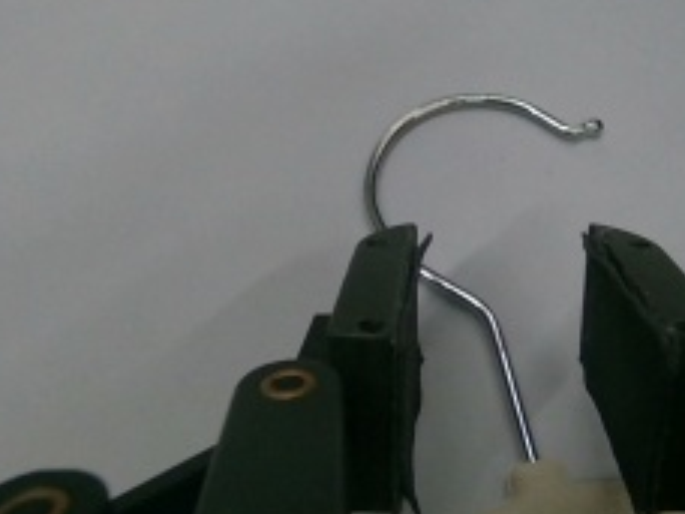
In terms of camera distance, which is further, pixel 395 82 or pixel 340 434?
pixel 395 82

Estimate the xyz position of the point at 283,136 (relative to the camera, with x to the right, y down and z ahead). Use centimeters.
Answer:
(-1.2, -2.5, 13.7)

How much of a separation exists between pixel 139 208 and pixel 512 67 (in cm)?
8.4

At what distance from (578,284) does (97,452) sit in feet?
0.285

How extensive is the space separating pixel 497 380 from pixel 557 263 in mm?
26

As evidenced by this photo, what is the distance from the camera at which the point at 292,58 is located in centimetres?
14.8

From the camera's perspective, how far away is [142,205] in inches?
5.20

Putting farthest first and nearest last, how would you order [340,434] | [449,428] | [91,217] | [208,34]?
[208,34], [91,217], [449,428], [340,434]

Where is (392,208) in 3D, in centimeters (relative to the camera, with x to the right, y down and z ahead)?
(1.0, -0.9, 12.8)

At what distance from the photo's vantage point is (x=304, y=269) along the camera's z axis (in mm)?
123

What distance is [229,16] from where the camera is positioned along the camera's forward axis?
0.155 m

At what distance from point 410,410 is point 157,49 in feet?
0.352

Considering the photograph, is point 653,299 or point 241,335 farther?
point 241,335

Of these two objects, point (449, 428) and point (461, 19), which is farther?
point (461, 19)

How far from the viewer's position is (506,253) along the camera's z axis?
121 mm

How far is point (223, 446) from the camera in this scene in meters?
0.061

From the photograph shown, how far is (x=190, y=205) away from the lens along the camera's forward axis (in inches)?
5.17

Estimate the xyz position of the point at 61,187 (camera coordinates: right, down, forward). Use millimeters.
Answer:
(-54, -14, 135)

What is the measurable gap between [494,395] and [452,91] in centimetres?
6.8

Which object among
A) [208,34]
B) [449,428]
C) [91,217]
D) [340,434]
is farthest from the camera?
[208,34]

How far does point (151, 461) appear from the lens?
0.359ft

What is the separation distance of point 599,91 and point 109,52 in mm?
109

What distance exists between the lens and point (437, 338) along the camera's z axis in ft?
0.376
